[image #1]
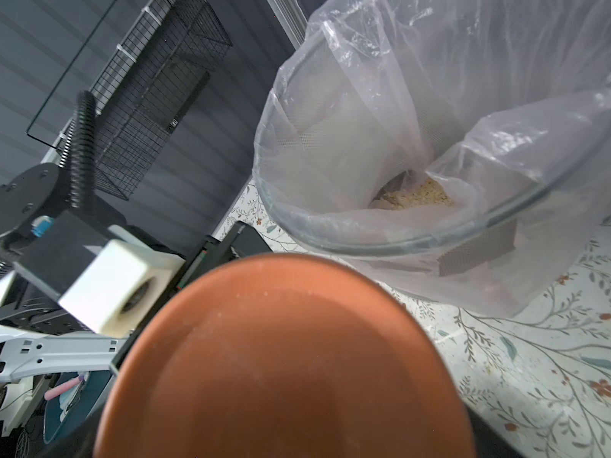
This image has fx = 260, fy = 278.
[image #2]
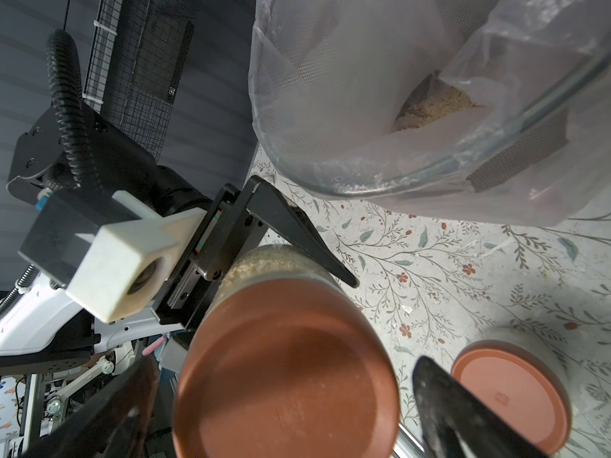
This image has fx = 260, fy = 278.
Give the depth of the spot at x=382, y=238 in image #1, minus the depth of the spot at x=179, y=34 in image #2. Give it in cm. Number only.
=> -28.0
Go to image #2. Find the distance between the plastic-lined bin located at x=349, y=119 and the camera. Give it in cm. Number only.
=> 31.9
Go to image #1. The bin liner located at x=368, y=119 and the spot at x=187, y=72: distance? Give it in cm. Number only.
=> 36.8
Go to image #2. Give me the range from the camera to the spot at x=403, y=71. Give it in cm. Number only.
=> 34.3
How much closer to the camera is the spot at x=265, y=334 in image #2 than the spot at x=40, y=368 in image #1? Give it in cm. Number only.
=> 23.8
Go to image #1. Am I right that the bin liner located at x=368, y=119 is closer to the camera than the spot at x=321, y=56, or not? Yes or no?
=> no
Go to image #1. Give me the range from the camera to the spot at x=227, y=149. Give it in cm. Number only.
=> 72.2
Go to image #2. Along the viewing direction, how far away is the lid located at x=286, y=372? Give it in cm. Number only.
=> 8.5
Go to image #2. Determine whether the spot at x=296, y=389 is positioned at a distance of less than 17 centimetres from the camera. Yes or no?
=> yes
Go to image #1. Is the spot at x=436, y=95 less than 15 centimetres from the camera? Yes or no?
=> no
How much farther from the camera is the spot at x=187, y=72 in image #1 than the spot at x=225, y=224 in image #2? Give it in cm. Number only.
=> 31.1
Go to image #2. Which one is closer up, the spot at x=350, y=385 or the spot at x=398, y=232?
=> spot at x=350, y=385
